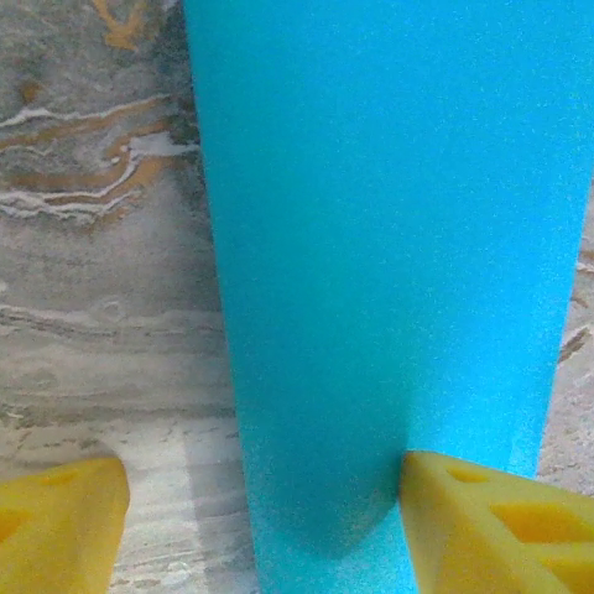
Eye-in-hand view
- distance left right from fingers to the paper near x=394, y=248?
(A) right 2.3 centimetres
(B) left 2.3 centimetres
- (A)
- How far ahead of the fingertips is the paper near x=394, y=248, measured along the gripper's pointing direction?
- 0.9 centimetres.
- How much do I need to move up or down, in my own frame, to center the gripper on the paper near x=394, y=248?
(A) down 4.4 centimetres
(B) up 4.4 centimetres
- (B)
